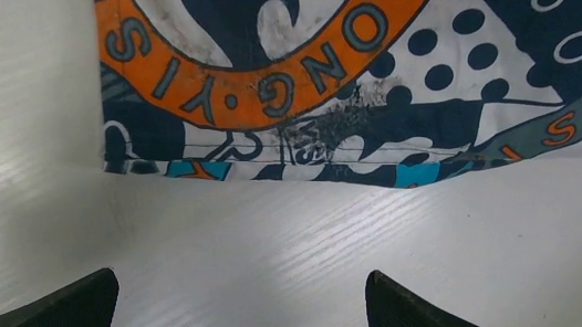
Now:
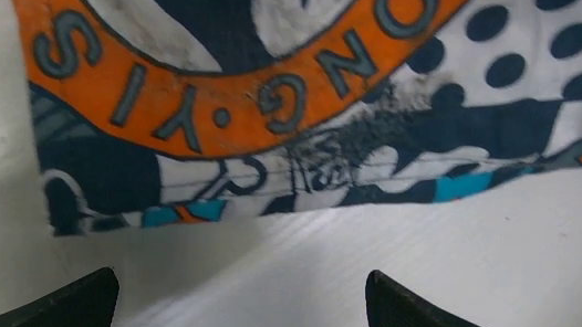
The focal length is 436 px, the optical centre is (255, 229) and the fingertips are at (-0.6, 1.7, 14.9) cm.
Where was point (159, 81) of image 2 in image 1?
[188, 70]
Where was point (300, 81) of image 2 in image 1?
[289, 78]
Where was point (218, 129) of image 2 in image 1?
[228, 109]
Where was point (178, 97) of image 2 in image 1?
[201, 83]
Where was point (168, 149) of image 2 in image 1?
[191, 118]
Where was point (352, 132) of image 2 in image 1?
[328, 120]
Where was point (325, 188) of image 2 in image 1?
[307, 163]
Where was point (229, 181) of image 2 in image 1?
[234, 148]
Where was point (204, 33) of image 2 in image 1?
[222, 39]
